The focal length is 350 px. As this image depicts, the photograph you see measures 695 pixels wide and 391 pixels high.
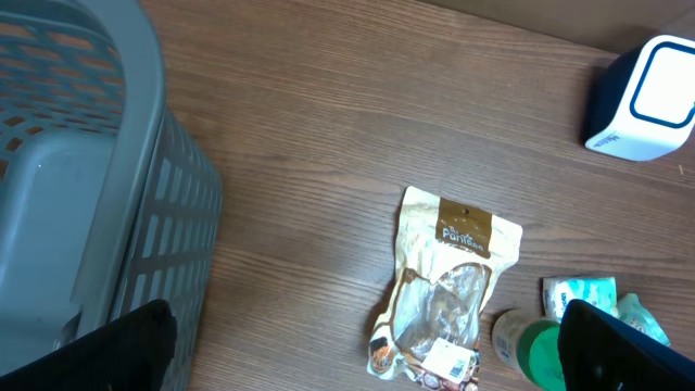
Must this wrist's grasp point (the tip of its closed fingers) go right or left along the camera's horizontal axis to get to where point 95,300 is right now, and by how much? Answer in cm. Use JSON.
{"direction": "left", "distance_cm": 10.8}

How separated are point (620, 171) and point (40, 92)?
637 millimetres

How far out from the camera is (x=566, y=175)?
0.456 meters

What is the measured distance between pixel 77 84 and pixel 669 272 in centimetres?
66.5

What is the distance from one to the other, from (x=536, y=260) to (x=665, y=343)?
170 mm

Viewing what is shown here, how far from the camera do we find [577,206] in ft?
1.479

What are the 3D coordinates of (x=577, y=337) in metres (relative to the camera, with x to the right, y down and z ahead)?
(0.054, 0.034, 0.083)

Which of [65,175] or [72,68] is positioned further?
[65,175]

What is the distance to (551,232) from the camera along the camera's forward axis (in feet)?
1.460

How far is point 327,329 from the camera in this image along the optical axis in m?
0.418

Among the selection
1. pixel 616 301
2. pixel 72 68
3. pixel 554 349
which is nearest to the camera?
pixel 72 68

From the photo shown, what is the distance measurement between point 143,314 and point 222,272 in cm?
36.3

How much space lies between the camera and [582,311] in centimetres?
8.1

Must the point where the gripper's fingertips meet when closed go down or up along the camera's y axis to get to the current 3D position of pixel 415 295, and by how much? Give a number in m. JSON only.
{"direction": "down", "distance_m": 0.081}

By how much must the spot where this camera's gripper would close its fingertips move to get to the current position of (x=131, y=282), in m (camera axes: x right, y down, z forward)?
(-0.125, 0.016, 0.108)

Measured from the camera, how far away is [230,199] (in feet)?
1.416

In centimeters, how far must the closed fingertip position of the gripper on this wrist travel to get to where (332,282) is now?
33.8

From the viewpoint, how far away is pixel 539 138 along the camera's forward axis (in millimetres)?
460

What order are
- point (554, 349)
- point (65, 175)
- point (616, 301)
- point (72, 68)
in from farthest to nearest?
point (616, 301) → point (65, 175) → point (554, 349) → point (72, 68)

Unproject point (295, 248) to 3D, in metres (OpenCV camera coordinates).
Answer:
(-0.065, 0.062, 0.428)

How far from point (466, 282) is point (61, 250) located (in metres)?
0.461

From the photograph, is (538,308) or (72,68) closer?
(72,68)

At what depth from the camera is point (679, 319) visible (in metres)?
0.438

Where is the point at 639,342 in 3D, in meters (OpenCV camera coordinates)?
(0.056, 0.028, 0.067)

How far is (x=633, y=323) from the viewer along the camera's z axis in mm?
414

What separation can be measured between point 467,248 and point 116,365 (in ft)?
1.262

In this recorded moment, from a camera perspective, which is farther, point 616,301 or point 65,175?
point 616,301
